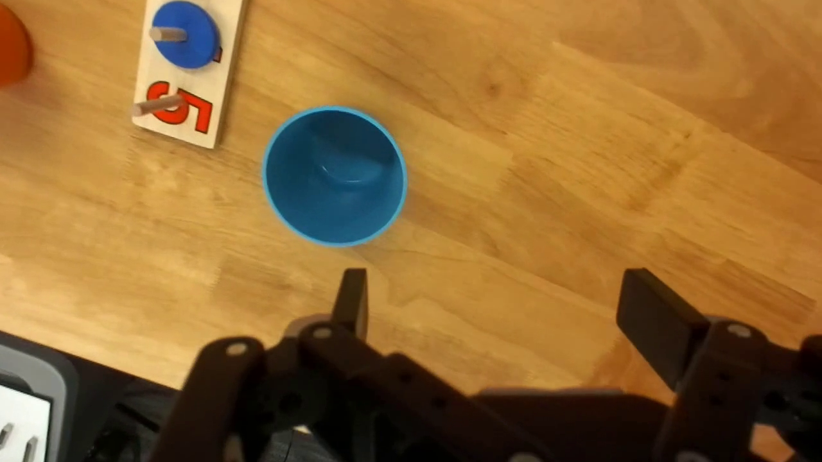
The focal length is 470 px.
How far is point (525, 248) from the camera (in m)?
0.362
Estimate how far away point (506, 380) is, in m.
0.409
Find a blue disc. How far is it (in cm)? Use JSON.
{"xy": [196, 44], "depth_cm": 28.9}
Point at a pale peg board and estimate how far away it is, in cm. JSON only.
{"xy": [186, 75], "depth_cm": 30.3}
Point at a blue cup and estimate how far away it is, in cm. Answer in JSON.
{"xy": [334, 180], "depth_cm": 33.9}
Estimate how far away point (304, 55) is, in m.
0.310
